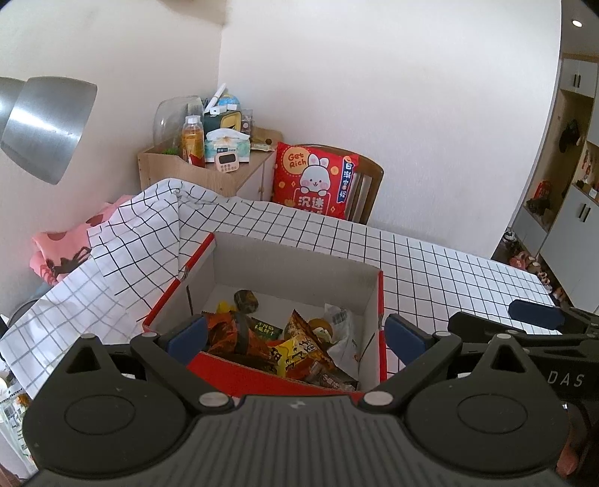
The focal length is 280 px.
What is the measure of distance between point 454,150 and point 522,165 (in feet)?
1.360

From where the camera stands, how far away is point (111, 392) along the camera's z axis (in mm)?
53

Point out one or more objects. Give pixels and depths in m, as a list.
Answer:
- red cardboard box (296, 262): 0.439 m
- white wrapper (343, 330): 0.404 m
- red rabbit cushion (315, 180): 1.139 m
- wooden side cabinet (210, 172): 0.723 m
- dark round snack (246, 301): 0.433 m
- orange-yellow packet (300, 348): 0.332 m

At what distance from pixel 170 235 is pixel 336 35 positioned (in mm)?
1031

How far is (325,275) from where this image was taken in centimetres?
44.0

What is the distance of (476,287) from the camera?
574 mm

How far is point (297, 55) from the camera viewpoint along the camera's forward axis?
0.994 metres

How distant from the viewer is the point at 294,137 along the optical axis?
121.5 centimetres

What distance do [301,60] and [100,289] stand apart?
3.698 ft

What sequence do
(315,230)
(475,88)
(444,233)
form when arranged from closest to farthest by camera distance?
(315,230) → (475,88) → (444,233)

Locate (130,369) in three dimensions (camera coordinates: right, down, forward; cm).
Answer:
(-5.8, 4.2, 7.9)

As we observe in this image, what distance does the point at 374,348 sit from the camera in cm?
32.5

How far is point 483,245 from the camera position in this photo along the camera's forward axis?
131.6 cm

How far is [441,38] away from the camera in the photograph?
2.669 feet

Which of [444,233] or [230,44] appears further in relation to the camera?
[444,233]

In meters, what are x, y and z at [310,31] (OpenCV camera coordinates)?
(0.055, -0.921, 0.919)

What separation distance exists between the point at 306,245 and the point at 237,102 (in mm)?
812

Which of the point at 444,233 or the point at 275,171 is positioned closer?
the point at 275,171
